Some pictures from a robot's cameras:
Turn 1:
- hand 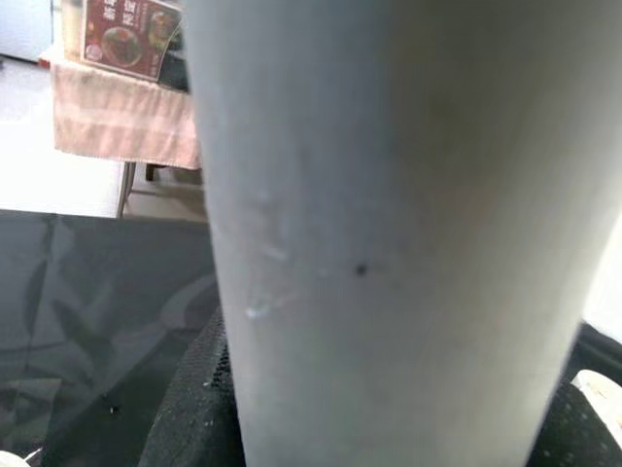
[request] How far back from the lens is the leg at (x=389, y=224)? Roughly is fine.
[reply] 5 centimeters
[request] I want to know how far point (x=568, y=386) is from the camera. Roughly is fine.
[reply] 7 centimeters
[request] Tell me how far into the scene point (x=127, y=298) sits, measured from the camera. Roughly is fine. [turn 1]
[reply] 33 centimeters
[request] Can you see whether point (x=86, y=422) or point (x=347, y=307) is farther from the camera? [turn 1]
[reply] point (x=86, y=422)
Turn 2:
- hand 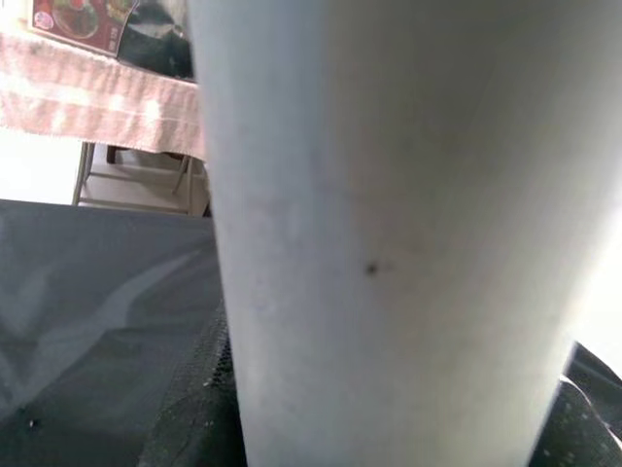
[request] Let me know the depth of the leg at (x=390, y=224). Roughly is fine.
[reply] 5 centimeters
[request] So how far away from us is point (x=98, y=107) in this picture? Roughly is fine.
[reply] 69 centimeters
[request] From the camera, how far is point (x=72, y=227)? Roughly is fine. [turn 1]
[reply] 39 centimeters
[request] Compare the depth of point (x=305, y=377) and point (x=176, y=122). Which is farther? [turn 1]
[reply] point (x=176, y=122)
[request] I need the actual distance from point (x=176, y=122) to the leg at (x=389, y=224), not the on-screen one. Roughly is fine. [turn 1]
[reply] 85 centimeters
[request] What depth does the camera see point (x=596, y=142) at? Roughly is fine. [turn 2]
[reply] 5 centimeters
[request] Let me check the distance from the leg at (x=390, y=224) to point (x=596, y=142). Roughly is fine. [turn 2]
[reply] 3 centimeters
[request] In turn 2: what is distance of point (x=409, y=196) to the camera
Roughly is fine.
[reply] 5 centimeters
